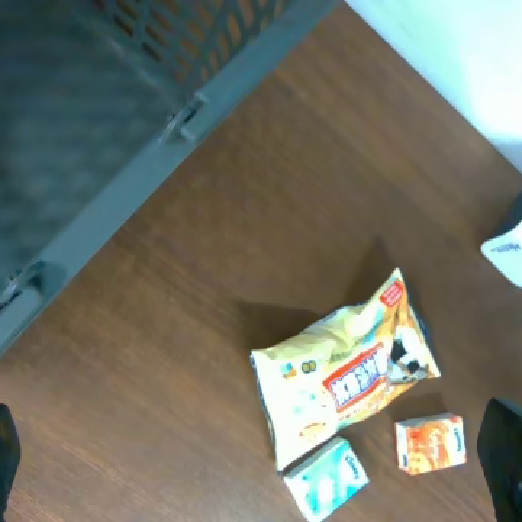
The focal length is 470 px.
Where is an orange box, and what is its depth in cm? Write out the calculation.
Position in the image: (429, 435)
Edge pixels: (426, 418), (434, 468)
Span in the image = √((434 − 426)² + (468 − 418)²) = 51 px
Physical span ≈ 5.7 cm
Distance = focal length × physical span / span in the image = 470 × 5.7 / 51 = 52.5 cm
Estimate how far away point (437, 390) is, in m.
0.554
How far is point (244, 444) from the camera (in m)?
0.480
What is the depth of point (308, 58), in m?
0.562
